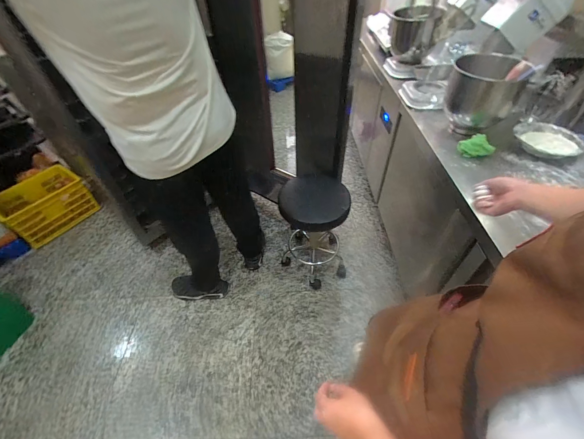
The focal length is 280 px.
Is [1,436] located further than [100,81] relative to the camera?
Yes

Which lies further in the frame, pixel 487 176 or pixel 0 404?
pixel 0 404

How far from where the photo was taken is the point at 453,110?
38.33 inches

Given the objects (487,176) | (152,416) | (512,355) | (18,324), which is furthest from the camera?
(18,324)

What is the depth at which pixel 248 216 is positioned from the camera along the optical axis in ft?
5.949

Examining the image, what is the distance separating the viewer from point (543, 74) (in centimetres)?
97.9

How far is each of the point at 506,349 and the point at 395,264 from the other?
135.8 cm

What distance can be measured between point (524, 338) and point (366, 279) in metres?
1.283

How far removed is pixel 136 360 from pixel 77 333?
0.355 meters

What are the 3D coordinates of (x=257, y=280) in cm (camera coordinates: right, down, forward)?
(-18.6, 33.1, 149.3)

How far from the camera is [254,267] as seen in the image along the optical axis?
154.6 cm

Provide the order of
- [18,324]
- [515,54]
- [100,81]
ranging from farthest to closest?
1. [18,324]
2. [515,54]
3. [100,81]

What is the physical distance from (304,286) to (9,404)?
1.326 m

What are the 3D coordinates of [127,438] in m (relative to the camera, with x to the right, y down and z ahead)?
(-0.621, 0.823, 1.038)

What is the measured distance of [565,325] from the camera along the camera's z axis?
0.190 meters

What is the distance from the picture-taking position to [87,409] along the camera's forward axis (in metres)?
1.106

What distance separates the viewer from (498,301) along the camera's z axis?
0.876 ft

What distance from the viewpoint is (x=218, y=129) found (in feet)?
2.853

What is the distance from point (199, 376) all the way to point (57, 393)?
58.4cm

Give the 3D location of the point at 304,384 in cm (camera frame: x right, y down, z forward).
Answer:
(5.1, 68.4, 114.3)

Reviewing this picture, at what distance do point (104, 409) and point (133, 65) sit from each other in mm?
1269

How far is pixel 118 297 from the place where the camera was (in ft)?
4.773

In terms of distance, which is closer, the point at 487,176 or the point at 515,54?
the point at 487,176
